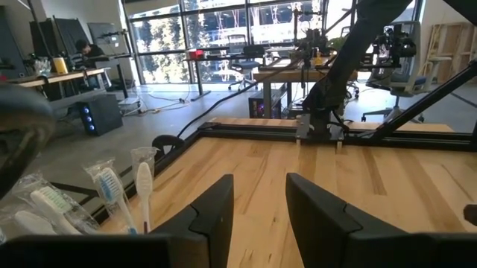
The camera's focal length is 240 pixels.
1. Relative to the gripper, how far over to the left or right is the toothbrush at (48, 200) in cm? No need to be exact. Leave out the unit. Use signs: + is right.
-18
2. Wrist camera view: which way, up or down, to aim the gripper at the toothbrush at (48, 200)?
down
3. How far in front of the end effector tip, along its axis, is the toothbrush at (48, 200) in cm? No need to be exact. Leave out the unit.
8
